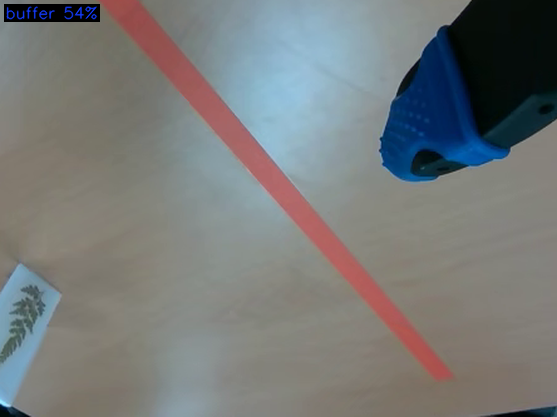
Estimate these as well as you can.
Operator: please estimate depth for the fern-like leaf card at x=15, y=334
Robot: 17.1 inches
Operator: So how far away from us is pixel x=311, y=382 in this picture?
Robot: 20.7 inches
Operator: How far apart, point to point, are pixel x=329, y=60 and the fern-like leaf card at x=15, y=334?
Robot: 14.5 inches
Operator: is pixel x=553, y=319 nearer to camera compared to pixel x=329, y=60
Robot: no
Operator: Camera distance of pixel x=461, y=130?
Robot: 3.5 inches
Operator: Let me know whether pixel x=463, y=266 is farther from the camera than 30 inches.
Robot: no
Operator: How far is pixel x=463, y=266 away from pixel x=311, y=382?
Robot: 8.6 inches
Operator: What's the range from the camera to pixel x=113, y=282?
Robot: 17.3 inches
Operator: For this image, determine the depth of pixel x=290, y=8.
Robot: 10.4 inches
